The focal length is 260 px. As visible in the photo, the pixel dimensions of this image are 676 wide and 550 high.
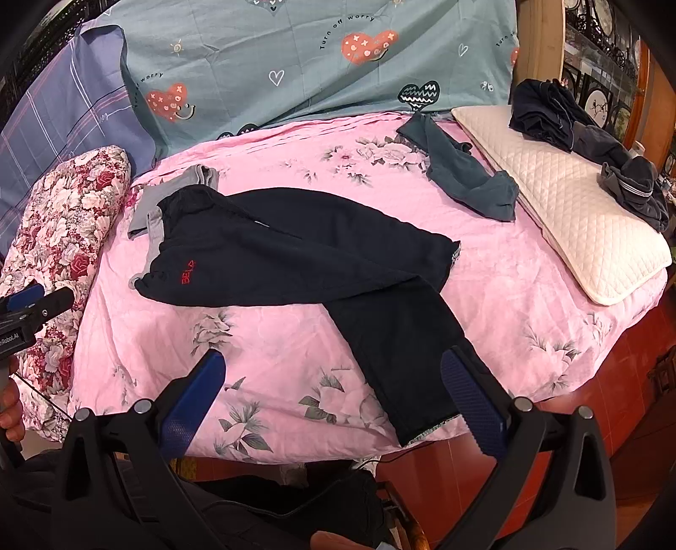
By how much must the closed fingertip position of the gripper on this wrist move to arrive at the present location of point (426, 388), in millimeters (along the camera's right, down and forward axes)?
(96, 82, 115)

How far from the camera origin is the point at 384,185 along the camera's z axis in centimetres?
50.0

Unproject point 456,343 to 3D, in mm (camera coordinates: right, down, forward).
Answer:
(144, 80, 276)

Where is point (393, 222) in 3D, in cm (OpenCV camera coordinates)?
(9.8, -8.8, 41.6)

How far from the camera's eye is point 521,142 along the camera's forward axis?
0.465 metres

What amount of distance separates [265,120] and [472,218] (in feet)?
1.984

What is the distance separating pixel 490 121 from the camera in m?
0.536

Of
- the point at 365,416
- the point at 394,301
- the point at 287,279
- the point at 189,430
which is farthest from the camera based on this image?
the point at 287,279

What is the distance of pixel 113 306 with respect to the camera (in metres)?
0.391

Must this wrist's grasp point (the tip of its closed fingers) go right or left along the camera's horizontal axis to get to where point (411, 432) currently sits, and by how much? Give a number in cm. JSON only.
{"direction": "right", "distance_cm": 7.4}

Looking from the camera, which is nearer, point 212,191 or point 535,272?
point 535,272

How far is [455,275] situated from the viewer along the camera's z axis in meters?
0.357

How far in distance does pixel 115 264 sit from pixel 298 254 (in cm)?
48.1

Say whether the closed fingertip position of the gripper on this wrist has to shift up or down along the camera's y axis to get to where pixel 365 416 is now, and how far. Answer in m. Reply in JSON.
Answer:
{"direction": "down", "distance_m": 0.114}

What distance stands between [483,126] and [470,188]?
0.951 ft

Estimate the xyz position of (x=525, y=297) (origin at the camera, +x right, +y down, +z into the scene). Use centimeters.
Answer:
(28.7, 3.2, 31.2)

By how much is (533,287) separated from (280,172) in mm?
559

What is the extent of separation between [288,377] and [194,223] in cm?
37.5

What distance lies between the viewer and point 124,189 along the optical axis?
579 mm

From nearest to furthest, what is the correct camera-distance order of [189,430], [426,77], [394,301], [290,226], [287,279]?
[189,430], [394,301], [287,279], [290,226], [426,77]

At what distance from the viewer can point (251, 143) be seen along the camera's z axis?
62.9 cm

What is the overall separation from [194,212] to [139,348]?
30.5 centimetres

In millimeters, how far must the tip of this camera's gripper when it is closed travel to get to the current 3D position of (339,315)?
203

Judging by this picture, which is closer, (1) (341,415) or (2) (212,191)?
(1) (341,415)

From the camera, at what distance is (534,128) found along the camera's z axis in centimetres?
41.2

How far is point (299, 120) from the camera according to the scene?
0.642 metres

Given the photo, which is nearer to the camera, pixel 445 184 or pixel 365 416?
pixel 365 416
